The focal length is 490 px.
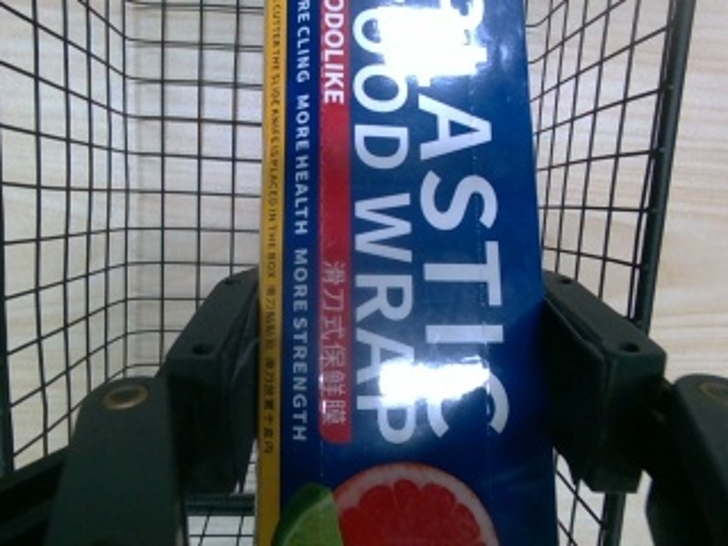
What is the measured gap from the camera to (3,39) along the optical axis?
0.530ft

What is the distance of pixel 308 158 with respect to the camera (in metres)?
0.072

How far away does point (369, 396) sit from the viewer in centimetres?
6.8

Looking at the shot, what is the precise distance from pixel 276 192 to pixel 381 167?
0.052ft

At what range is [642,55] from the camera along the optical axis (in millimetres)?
186

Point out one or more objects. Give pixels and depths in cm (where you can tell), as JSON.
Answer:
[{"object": "black wire basket", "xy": [69, 228]}, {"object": "blue plastic wrap box", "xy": [410, 274], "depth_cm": 7.1}]

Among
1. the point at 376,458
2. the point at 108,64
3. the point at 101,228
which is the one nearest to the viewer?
the point at 376,458

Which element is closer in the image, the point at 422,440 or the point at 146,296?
the point at 422,440

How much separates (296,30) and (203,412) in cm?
5.9

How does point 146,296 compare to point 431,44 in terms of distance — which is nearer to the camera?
point 431,44

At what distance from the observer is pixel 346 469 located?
6.6 cm

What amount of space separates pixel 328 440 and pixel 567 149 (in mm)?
160

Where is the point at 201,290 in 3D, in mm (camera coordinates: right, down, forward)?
(-60, 6, 180)

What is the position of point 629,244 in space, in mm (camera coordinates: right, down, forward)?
(103, -11, 195)

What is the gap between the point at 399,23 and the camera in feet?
0.252

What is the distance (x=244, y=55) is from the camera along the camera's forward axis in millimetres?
170

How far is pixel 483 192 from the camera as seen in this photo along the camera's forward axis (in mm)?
75
